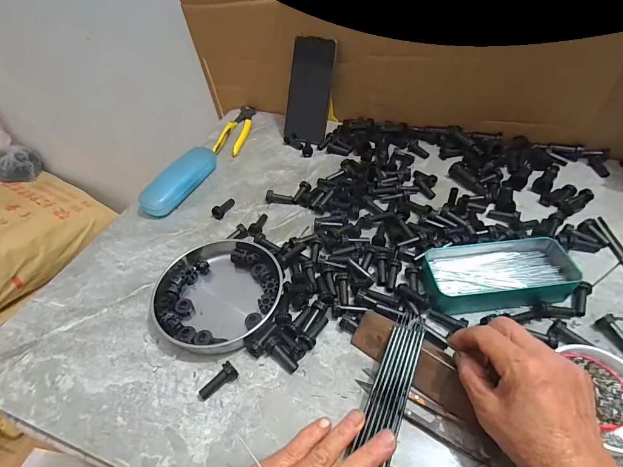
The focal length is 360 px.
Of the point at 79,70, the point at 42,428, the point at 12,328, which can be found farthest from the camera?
the point at 79,70

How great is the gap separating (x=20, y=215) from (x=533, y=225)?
124.9 centimetres

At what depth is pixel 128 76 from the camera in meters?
1.553

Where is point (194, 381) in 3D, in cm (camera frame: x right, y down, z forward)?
(-11.5, 14.5, 35.1)

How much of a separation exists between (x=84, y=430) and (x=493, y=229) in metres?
0.492

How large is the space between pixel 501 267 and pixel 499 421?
0.199 meters

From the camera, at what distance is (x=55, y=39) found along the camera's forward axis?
135.1cm

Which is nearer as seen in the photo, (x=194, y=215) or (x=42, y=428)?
(x=42, y=428)

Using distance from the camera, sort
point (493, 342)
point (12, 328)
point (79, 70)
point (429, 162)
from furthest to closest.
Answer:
point (79, 70)
point (429, 162)
point (12, 328)
point (493, 342)

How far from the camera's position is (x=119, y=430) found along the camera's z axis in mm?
324

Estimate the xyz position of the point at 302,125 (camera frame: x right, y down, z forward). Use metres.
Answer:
(-0.016, -0.196, 0.653)

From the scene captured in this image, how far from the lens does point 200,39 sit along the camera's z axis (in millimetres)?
695

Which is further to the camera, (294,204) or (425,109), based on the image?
(425,109)

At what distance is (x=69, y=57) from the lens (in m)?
1.401

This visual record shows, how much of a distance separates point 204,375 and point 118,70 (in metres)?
1.604

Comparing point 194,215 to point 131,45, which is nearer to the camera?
point 194,215

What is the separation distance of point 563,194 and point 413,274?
274 millimetres

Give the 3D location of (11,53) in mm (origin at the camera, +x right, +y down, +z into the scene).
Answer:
(-1048, -628, 1251)

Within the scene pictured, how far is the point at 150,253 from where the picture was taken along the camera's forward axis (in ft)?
1.569

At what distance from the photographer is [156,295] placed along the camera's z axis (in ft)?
1.305

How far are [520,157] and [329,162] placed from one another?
1.001ft

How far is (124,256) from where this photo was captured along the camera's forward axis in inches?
18.76

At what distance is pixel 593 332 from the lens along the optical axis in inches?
14.47
